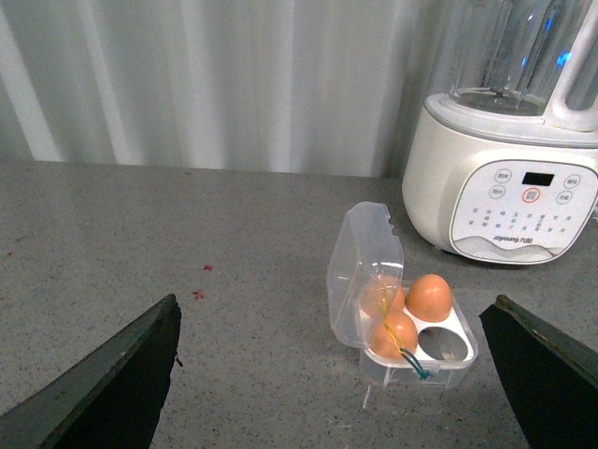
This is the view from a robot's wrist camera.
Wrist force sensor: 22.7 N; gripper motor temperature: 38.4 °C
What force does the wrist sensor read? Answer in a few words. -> 22.7 N
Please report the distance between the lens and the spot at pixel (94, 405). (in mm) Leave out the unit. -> 64
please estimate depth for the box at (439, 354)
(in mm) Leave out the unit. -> 300
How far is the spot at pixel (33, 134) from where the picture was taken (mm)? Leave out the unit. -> 683
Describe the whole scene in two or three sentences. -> A dark grey speckled surface holds a small clear plastic egg carton with its lid open and brown eggs inside. A white kitchen appliance with buttons and a clear upper container stands behind it on the right. Pale folds like a curtain fill the background, and two black gripper fingers reach in from the lower corners.
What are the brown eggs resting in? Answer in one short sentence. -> The brown eggs are in a small clear plastic carton.
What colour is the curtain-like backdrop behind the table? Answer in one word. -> Grey
